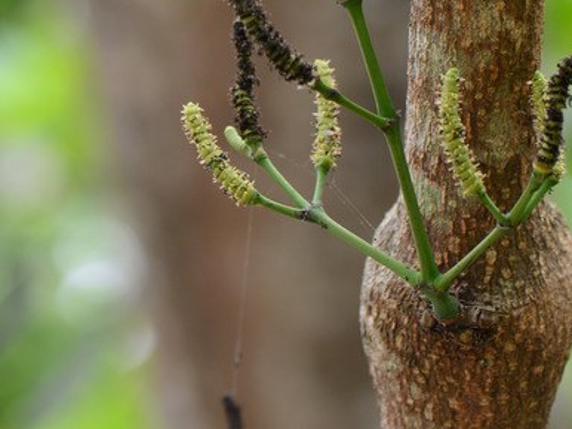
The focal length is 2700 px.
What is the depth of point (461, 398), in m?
0.368
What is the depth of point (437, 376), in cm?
36.9
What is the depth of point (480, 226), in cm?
36.9
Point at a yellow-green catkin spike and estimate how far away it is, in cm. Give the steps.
Position in the image: (458, 138)
Opposite edges: (446, 71), (471, 198)
Size in the image = √((471 − 446)² + (198 − 71)²) = 129 px
Physical size ≈ 1.7 cm
Depth = focal length × physical size / size in the image = 2700 × 1.7 / 129 = 35.6 cm
